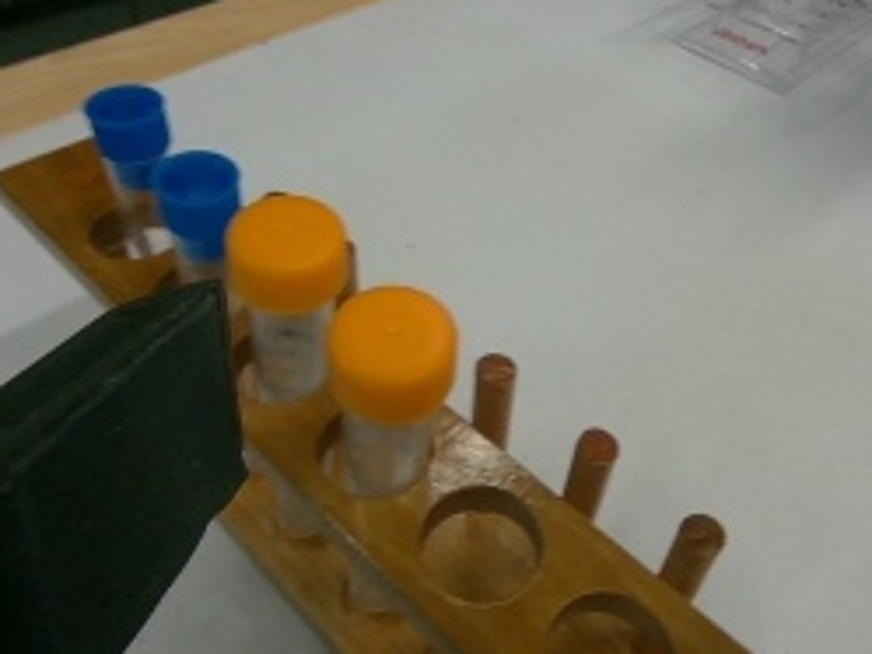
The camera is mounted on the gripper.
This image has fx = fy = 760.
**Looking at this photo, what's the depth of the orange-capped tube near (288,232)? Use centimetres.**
13.6 cm, roughly.

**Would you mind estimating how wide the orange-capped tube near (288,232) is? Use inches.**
About 0.7 in, judging by the image.

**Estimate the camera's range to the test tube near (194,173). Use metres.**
I'd estimate 0.153 m.

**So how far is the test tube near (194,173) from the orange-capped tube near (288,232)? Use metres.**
Looks like 0.033 m.

